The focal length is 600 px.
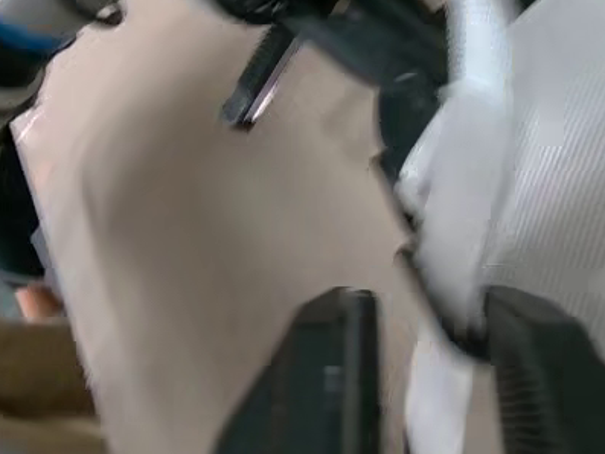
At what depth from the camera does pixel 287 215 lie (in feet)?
0.81

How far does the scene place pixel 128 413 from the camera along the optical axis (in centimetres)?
27.6

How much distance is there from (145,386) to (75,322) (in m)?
0.08

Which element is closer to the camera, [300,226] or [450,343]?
[450,343]

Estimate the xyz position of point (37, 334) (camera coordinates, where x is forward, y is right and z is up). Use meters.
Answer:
(0.906, -0.383, -0.157)

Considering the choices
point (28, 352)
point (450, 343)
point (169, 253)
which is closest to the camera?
point (450, 343)

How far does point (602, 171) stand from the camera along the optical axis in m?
0.10

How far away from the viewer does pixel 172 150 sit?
327mm

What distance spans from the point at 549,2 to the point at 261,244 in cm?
15.2

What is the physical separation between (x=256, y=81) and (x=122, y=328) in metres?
0.15

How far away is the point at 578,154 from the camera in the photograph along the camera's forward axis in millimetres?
105

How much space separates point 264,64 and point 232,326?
0.10 m

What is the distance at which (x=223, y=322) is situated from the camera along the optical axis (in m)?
0.25

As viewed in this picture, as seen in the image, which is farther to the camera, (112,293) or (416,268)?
(112,293)

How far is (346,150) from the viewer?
0.24 metres

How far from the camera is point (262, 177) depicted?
267 mm

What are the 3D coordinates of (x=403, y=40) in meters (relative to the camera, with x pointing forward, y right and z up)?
(0.166, 0.028, 0.052)

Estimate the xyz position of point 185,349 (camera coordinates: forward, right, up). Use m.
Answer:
(0.264, -0.050, -0.053)

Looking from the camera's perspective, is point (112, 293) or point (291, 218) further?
point (112, 293)

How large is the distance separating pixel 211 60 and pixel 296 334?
0.28 meters

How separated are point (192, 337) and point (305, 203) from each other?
7.8cm

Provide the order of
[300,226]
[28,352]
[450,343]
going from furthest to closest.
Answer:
[28,352] > [300,226] > [450,343]

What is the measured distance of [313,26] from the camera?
17.9 centimetres
